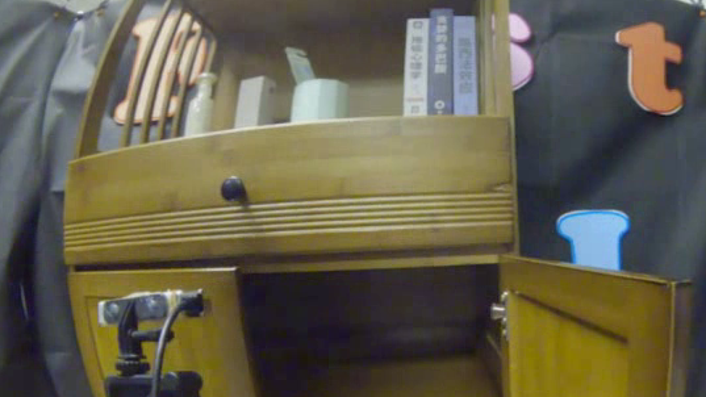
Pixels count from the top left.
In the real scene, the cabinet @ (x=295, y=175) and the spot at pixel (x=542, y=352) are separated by 30.0 centimetres, point to point.
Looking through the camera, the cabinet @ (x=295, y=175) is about 43.1 centimetres away.
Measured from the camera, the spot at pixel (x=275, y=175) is 43.5 centimetres away.
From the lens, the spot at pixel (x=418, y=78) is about 66.7 centimetres away.
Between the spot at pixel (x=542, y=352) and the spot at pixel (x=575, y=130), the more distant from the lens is the spot at pixel (x=575, y=130).
